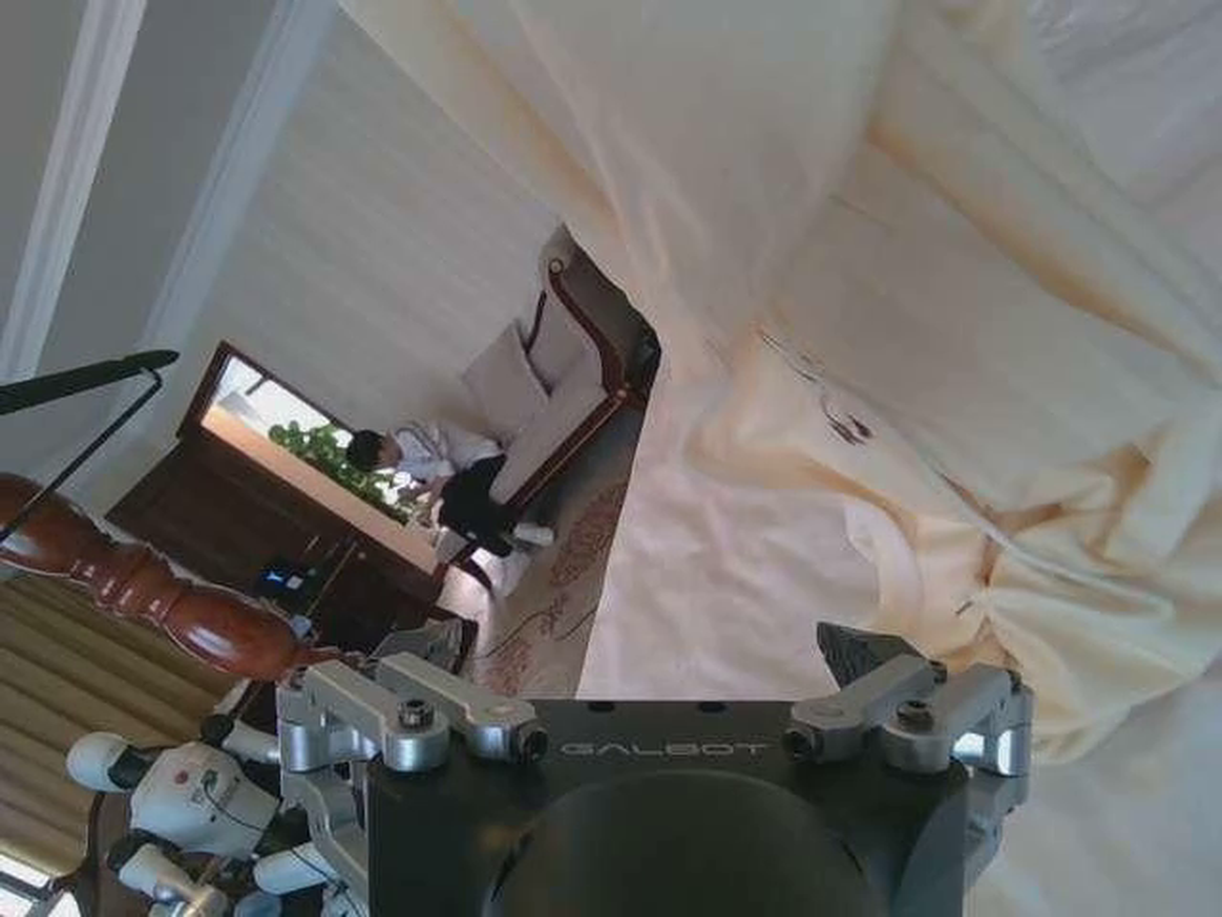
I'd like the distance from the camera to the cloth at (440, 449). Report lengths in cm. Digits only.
379.1
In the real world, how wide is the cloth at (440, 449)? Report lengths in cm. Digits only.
26.9
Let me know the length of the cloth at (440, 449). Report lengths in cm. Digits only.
52.2
